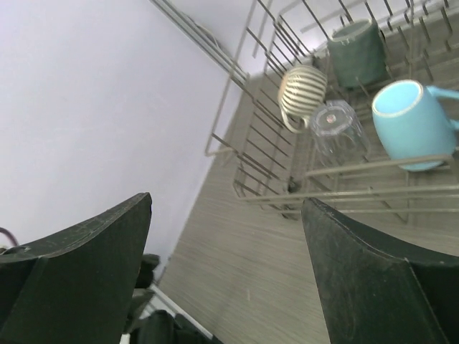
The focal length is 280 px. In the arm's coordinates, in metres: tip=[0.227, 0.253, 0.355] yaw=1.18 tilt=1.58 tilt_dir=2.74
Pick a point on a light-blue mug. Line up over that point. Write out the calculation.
Light-blue mug: at (414, 128)
Where the gripper would land: (425, 320)
Error right in the image ≈ 0.095 m (as if seen from straight overhead; perspective puts the point's pixel left of the landing spot)
Error up in the image ≈ 0.170 m
Image right, in the arm's axes = (cos(yaw), sin(yaw)) = (cos(1.18), sin(1.18)) = (0.381, 0.925)
Image up, in the arm's axes = (-sin(yaw), cos(yaw)) = (-0.925, 0.381)
Move = error right * image right + error up * image up = 0.095 * (0.381, 0.925) + 0.170 * (-0.925, 0.381) = (-0.121, 0.153) m
New position = tip + move = (0.227, 0.253) + (-0.121, 0.153) = (0.106, 0.406) m
Distance to move = sqrt((-0.121)^2 + 0.153^2) = 0.195 m
Lined up before the move (within 0.02 m)? 0.195 >= 0.02, so no
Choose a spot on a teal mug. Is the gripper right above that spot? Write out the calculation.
Teal mug: at (356, 46)
Where the gripper would land: (425, 320)
Error right in the image ≈ 0.091 m (as if seen from straight overhead; perspective puts the point's pixel left of the landing spot)
Error up in the image ≈ 0.368 m
Image right, in the arm's axes = (cos(yaw), sin(yaw)) = (cos(1.18), sin(1.18)) = (0.381, 0.925)
Image up, in the arm's axes = (-sin(yaw), cos(yaw)) = (-0.925, 0.381)
Move = error right * image right + error up * image up = 0.091 * (0.381, 0.925) + 0.368 * (-0.925, 0.381) = (-0.306, 0.224) m
New position = tip + move = (0.227, 0.253) + (-0.306, 0.224) = (-0.079, 0.477) m
Distance to move = sqrt((-0.306)^2 + 0.224^2) = 0.379 m
Lined up (within 0.02 m)? 0.379 >= 0.02, so no
